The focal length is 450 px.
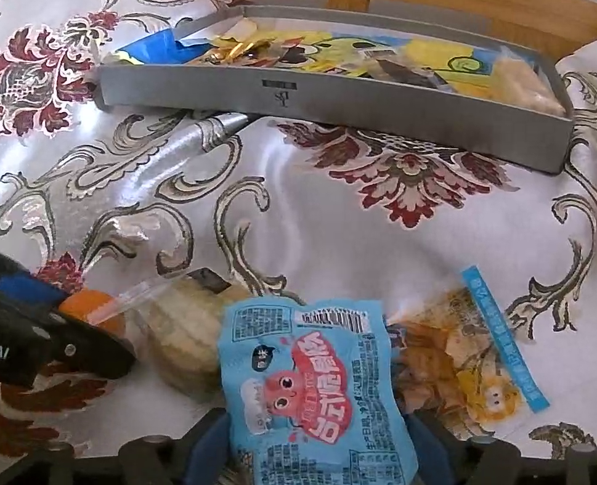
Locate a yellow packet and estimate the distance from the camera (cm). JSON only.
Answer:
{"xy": [469, 366], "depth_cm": 17.4}

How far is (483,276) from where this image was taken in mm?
204

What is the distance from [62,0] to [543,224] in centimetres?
50.4

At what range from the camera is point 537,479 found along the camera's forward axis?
72 mm

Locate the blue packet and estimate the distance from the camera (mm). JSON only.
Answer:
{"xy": [315, 409], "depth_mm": 131}

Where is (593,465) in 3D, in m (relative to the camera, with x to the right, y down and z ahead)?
(0.055, 0.040, 0.066)

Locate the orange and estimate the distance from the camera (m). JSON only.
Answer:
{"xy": [92, 307], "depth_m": 0.191}

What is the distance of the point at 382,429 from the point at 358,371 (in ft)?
0.072

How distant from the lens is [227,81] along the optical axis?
302 mm

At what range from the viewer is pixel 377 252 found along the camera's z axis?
0.727 ft

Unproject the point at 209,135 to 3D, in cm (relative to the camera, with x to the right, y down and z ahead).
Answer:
(-5.8, -7.1, 29.4)

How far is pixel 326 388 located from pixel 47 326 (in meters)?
0.099

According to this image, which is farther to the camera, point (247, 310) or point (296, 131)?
point (296, 131)

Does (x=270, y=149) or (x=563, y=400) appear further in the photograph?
(x=270, y=149)

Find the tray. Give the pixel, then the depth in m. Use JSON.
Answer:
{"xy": [333, 100], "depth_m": 0.281}

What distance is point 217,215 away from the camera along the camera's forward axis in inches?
9.51

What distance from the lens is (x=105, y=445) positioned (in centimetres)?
14.3

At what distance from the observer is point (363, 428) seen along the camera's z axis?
12.7 centimetres

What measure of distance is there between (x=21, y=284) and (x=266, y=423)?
13.3 centimetres

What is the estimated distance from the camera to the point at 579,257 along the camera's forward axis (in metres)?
0.203

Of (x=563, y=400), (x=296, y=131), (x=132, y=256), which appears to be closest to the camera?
(x=563, y=400)
